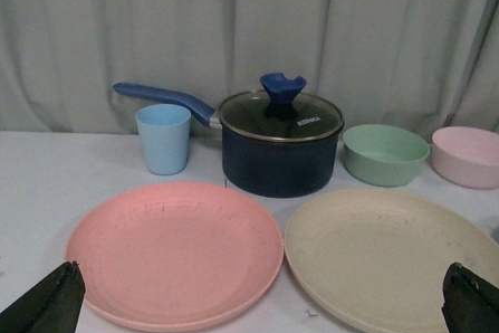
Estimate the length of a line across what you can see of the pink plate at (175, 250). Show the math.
True size ≈ 21.9 cm
Opposite edges: (65, 257), (282, 257)
Apparent size = 282 − 65 = 217 px
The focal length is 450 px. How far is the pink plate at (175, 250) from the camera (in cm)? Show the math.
Distance = focal length × true size ÷ apparent size = 450 × 21.9 ÷ 217 = 45.4 cm
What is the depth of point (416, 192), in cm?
60.3
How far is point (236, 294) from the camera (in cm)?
42.9
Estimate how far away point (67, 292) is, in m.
0.092
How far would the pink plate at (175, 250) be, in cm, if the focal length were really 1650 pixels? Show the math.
Distance = focal length × true size ÷ apparent size = 1650 × 21.9 ÷ 217 = 166.5 cm
